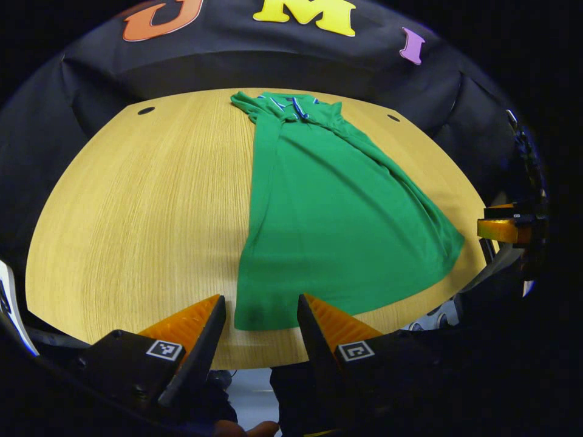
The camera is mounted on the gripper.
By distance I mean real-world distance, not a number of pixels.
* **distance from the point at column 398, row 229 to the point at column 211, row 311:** 235 millimetres
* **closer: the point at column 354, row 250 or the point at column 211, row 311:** the point at column 211, row 311
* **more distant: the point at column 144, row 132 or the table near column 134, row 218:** the point at column 144, row 132
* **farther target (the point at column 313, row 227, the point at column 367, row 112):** the point at column 367, row 112
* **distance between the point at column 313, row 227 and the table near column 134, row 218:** 214 millimetres
